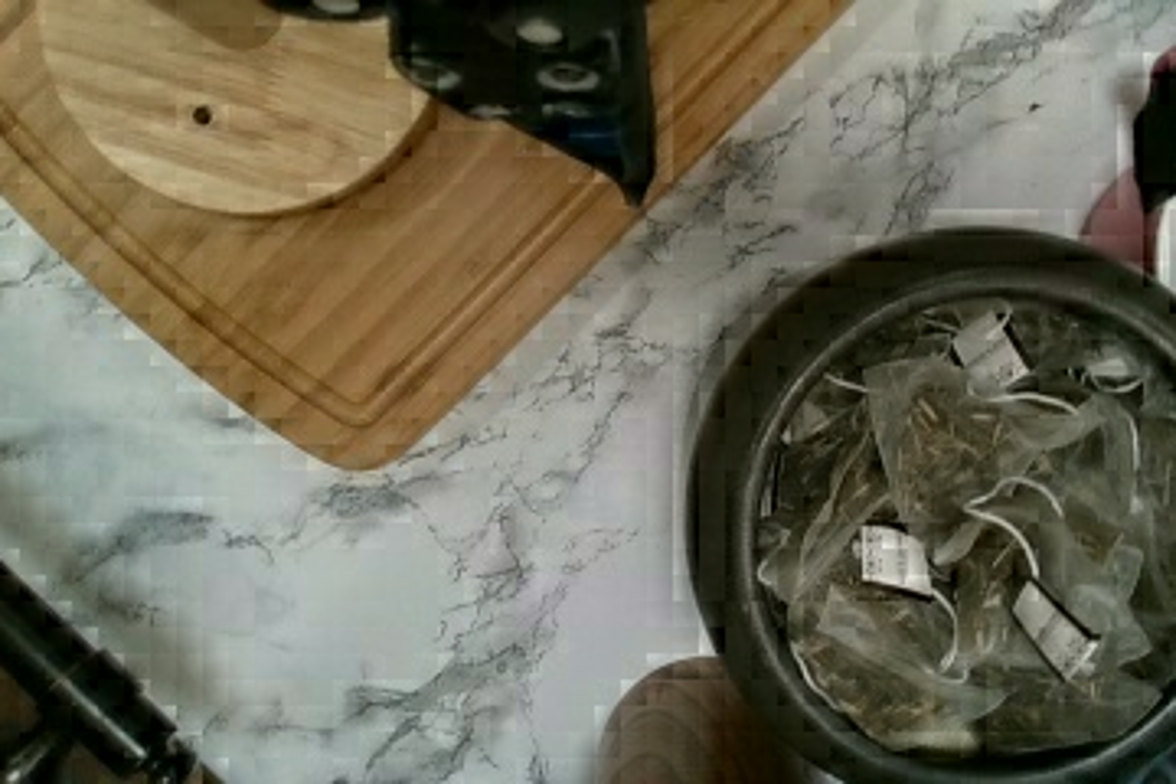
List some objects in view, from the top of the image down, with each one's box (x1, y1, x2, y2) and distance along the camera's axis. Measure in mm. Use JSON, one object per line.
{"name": "brown round object", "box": [36, 0, 431, 216], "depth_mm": 350}
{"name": "tea bag", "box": [1009, 304, 1094, 379], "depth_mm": 265}
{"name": "tea bag", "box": [833, 317, 951, 379], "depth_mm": 265}
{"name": "tea bag", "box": [866, 359, 1006, 542], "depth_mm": 252}
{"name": "tea bag", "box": [774, 385, 869, 516], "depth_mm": 261}
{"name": "tea bag", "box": [1049, 392, 1143, 529], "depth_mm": 252}
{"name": "tea bag", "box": [1000, 399, 1104, 457], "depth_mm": 249}
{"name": "tea bag", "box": [781, 434, 892, 640], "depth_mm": 254}
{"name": "tea bag", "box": [987, 497, 1150, 673], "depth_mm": 222}
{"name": "tea bag", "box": [758, 513, 807, 601], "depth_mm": 259}
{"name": "tea bag", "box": [1104, 539, 1143, 601], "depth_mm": 254}
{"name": "tea bag", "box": [951, 542, 1045, 673], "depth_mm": 250}
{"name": "tea bag", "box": [807, 585, 1003, 751], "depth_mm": 250}
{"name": "brown round object", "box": [595, 657, 807, 784], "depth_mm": 352}
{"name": "tea bag", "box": [980, 670, 1160, 755], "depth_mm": 263}

